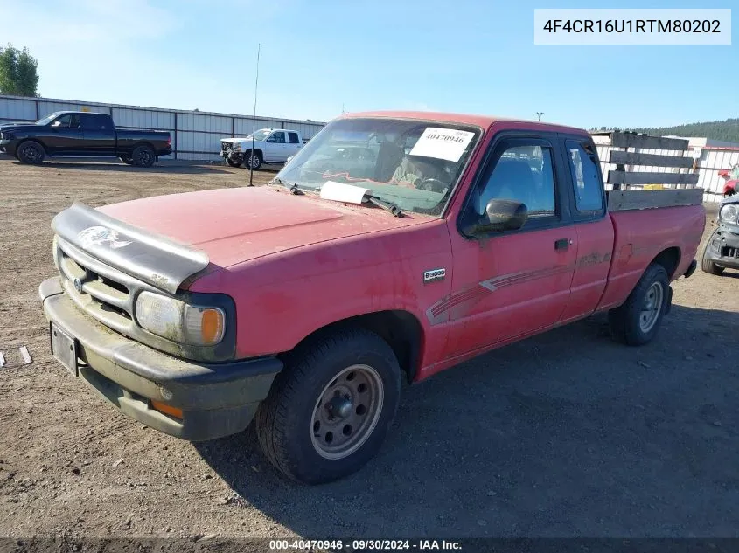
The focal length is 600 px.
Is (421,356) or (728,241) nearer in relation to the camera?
(421,356)

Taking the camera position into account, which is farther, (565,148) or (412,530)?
(565,148)

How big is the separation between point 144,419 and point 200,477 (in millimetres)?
588

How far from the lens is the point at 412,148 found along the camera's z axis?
12.5 feet

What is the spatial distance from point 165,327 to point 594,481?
246 cm

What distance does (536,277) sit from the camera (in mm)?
3994

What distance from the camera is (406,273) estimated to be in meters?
3.14

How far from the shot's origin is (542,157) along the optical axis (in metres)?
4.23

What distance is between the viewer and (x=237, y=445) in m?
3.44

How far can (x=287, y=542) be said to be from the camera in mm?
2705

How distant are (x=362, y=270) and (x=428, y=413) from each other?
150 cm

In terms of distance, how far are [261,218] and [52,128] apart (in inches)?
776

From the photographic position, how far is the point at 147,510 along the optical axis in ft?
9.26

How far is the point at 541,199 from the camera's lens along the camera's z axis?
4.15m

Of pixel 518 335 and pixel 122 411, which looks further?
pixel 518 335

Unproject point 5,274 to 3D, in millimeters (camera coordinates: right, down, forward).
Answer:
(-3778, -18, 6258)

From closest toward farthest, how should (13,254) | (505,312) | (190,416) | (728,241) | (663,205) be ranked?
(190,416) < (505,312) < (663,205) < (13,254) < (728,241)

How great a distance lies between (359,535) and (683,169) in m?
5.35

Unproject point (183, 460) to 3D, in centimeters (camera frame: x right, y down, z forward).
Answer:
(-101, 100, 326)

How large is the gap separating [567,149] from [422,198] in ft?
5.04

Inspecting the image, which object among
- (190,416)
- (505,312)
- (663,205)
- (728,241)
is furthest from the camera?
(728,241)

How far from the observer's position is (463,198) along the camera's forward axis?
11.5 feet

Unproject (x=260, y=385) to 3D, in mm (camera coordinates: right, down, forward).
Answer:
(-477, 477, 2627)
